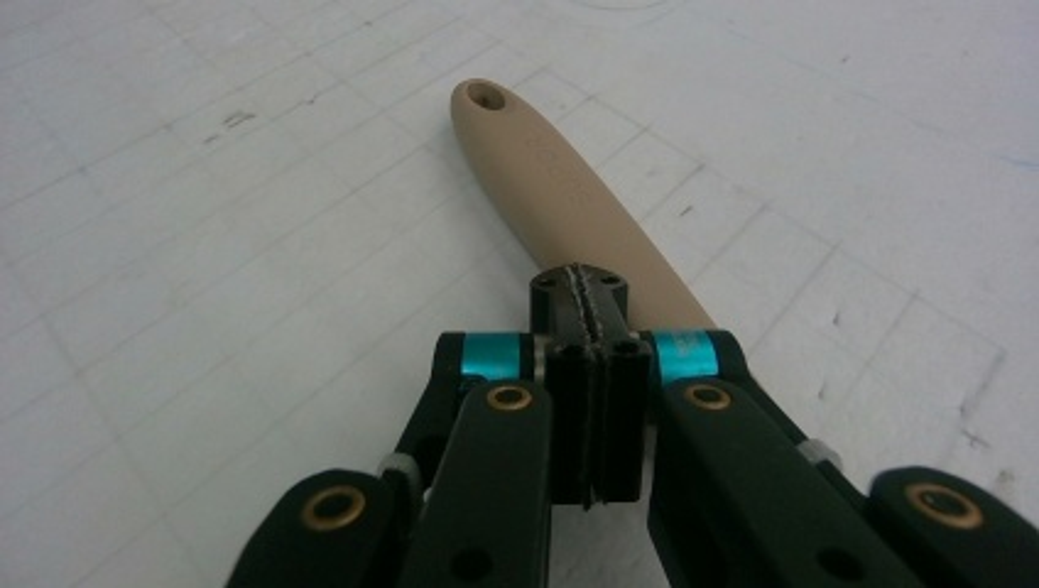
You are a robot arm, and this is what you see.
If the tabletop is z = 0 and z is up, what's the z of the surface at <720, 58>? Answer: About 0 mm
